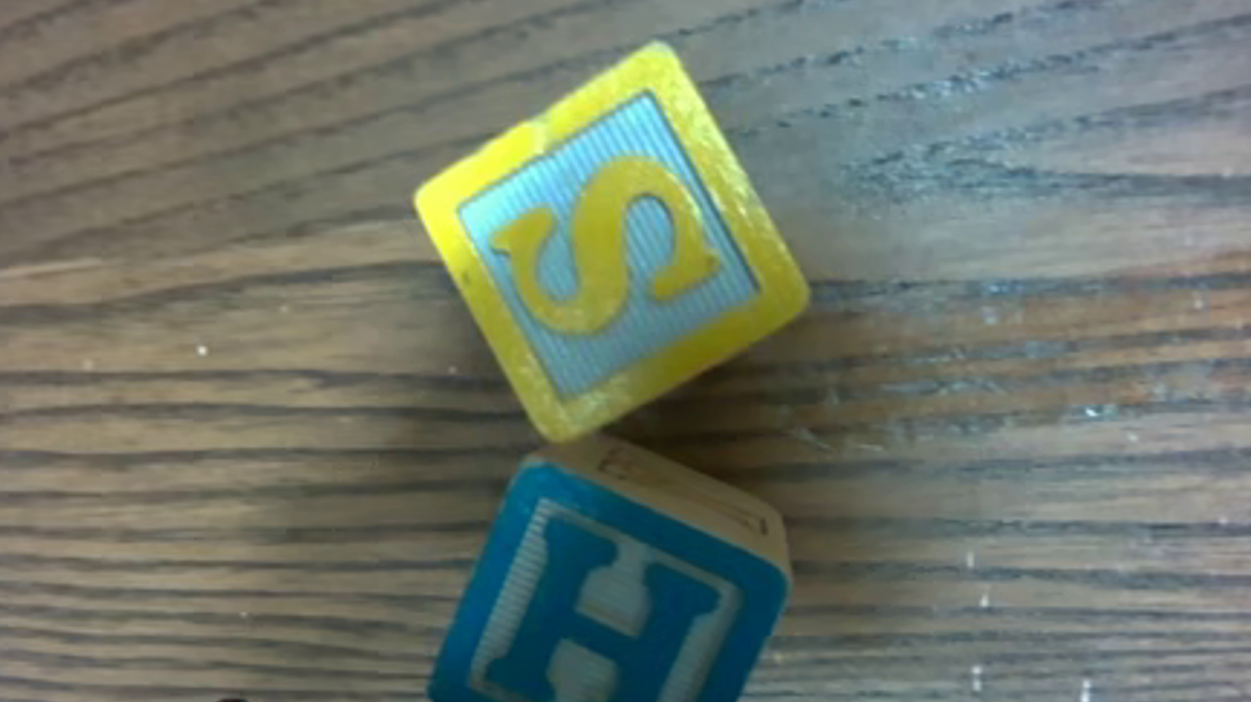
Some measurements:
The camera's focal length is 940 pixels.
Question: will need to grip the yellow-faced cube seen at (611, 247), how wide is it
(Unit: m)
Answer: 0.030 m

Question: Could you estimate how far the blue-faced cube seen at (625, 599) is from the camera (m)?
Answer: 0.097 m

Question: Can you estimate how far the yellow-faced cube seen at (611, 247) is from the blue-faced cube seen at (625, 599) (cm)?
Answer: 3.6 cm

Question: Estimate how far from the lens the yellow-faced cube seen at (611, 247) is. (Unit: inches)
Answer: 3.7 in

